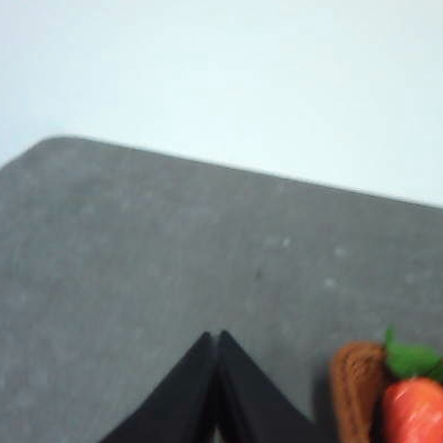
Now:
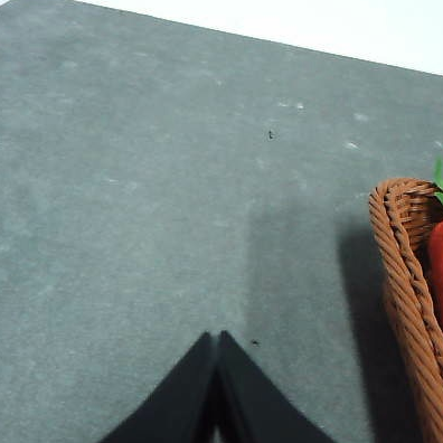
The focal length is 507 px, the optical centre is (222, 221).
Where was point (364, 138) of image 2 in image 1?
[342, 275]
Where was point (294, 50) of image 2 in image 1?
[285, 182]
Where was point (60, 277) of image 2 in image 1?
[74, 431]
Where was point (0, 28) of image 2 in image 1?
[29, 173]
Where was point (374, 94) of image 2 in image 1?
[354, 226]
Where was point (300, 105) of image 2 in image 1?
[287, 241]
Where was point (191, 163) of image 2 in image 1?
[188, 308]
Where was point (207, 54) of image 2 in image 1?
[207, 190]
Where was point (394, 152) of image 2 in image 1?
[368, 289]
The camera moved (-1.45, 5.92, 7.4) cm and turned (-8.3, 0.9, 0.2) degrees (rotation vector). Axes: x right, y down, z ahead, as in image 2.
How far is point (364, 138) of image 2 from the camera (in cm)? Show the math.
Match in image 1: (342, 275)
Lens distortion: small
Without the rotation = (342, 275) rotated by (8.3, -0.9, -0.2) degrees = (333, 201)
Disparity in y = 201 - 138 = 63 px
Pixels from centre = 201 - 221 = -20 px
Depth = (focal length · move down - pixels from centre · move ahead) / disparity = (507 · 5.92 - (-20) · 7.4) / 63 = (3001.44 - (-148)) / 63 = 3149.44 / 63 = 50.0 cm
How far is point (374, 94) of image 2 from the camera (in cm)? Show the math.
Match in image 1: (354, 226)
Lens distortion: small
Without the rotation = (354, 226) rotated by (8.3, -0.9, -0.2) degrees = (347, 152)
Disparity in y = 152 - 94 = 58 px
Pixels from centre = 152 - 221 = -69 px
Depth = (focal length · move down - pixels from centre · move ahead) / disparity = (507 · 5.92 - (-69) · 7.4) / 58 = (3001.44 - (-510.6)) / 58 = 3512.04 / 58 = 60.6 cm
